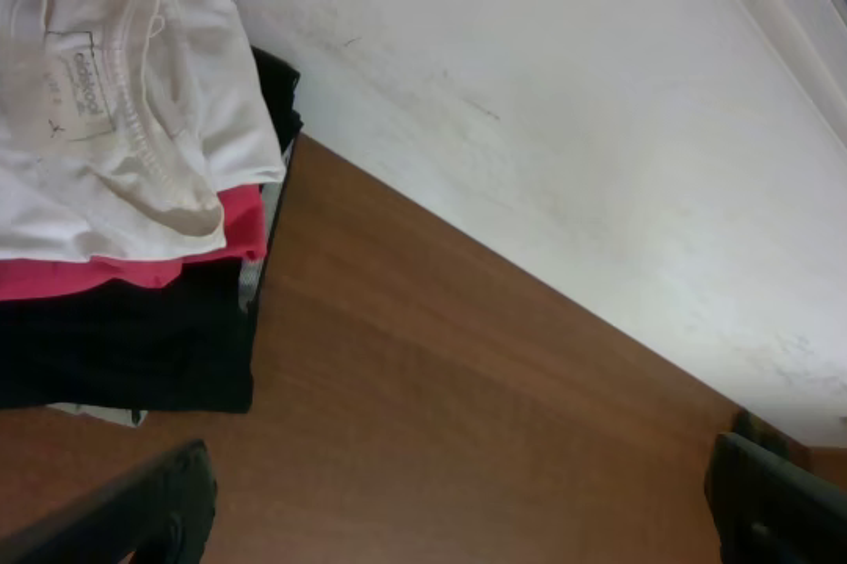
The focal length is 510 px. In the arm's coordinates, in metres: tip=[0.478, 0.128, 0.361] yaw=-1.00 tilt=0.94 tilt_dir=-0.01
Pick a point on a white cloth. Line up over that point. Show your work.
White cloth: at (115, 119)
Going straight down, the gripper lands at: (164, 437)
Offset right in the image ≈ -0.070 m
Offset up in the image ≈ 0.173 m
Image right, in the arm's axes = (cos(yaw), sin(yaw)) = (cos(-1.00), sin(-1.00)) = (0.540, -0.841)
Image up, in the arm's axes = (-sin(yaw), cos(yaw)) = (0.841, 0.540)
Move = offset right · image right + offset up · image up = -0.070 · (0.540, -0.841) + 0.173 · (0.841, 0.540) = (0.108, 0.152) m
New position = tip + move = (0.478, 0.128) + (0.108, 0.152) = (0.586, 0.280) m
Distance to move = √(0.108² + 0.152²) = 0.186 m
Already lined up (within 0.02 m)? 0.186 ≥ 0.02, so no
